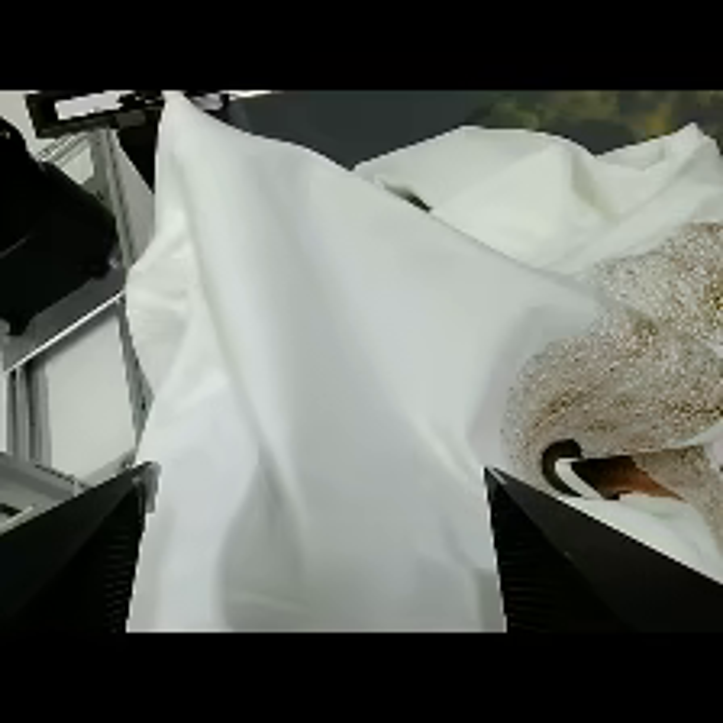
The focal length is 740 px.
Prompt: How far is the surface at (72, 453) from me, looking through this camera?
Response: about 63.1 centimeters

Prompt: The surface at (592, 221) — depth?
Response: about 47.1 centimeters

Prompt: I'd like to know the distance between the surface at (592, 221) and the surface at (343, 143).
Response: about 23.0 centimeters

Prompt: What distance is the surface at (88, 401) from the camera at?
Response: about 64.9 centimeters

Prompt: Tell me the distance from the viewpoint to the surface at (343, 143).
Response: about 61.1 centimeters

Prompt: depth of the surface at (130, 456)
Response: about 59.4 centimeters

Prompt: What's the straight distance from the surface at (130, 456) over to the surface at (569, 250)?
Response: about 36.2 centimeters

Prompt: Estimate depth: the surface at (534, 114).
Response: about 52.5 centimeters

